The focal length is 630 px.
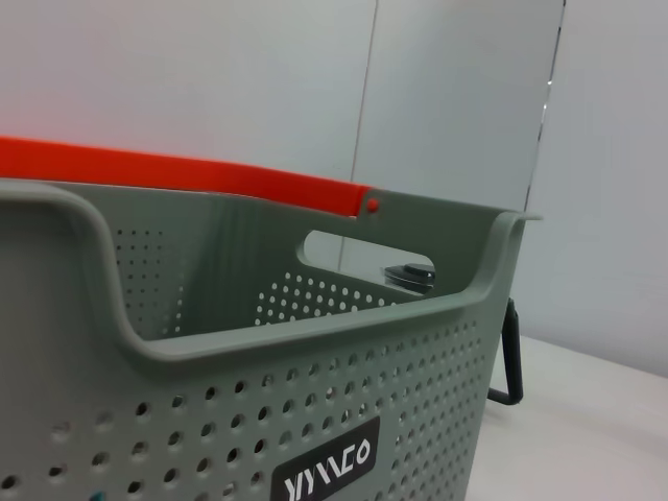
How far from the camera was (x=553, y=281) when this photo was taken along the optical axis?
0.924 m

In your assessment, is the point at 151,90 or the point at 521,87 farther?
the point at 521,87

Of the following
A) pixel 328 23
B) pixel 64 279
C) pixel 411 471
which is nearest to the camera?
pixel 64 279

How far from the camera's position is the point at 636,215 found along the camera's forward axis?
2.824ft

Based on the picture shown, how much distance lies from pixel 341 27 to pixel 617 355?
0.595 metres

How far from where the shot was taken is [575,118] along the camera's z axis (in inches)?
35.53

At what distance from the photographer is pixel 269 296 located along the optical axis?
0.473m

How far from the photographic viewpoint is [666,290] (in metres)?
0.842

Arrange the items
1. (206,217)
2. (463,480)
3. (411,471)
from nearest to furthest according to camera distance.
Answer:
(411,471) → (463,480) → (206,217)

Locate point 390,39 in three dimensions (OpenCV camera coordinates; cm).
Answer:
(6.3, -21.4, 63.2)

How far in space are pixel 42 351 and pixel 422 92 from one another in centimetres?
61.3

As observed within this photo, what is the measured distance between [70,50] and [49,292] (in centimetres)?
31.5

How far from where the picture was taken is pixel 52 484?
143mm

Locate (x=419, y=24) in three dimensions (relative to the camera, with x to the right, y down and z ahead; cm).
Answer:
(9.5, -23.9, 66.2)

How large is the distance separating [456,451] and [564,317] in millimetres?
660

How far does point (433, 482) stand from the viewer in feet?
0.977

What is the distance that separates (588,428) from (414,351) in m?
0.405

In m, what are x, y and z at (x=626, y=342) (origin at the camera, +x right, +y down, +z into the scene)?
(0.406, 0.120, 0.870)

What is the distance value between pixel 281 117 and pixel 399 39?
0.596ft

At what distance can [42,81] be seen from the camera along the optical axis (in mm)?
386

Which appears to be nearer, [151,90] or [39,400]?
[39,400]

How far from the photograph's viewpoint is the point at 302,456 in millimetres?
206
